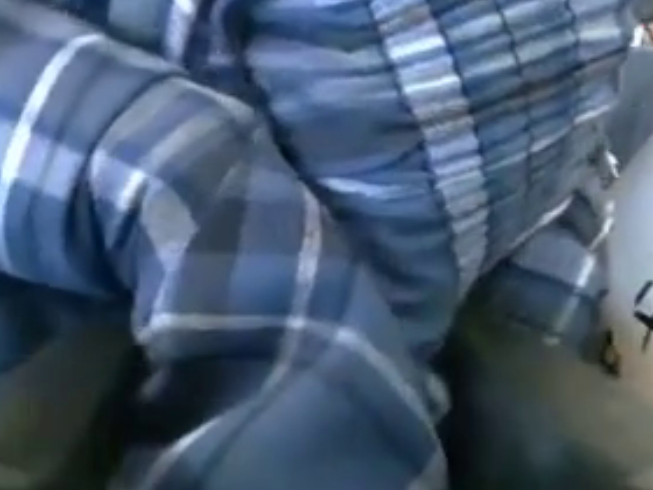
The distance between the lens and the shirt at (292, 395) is eight centimetres.
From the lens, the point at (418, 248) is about nine centimetres away.
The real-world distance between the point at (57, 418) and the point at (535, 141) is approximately six centimetres.
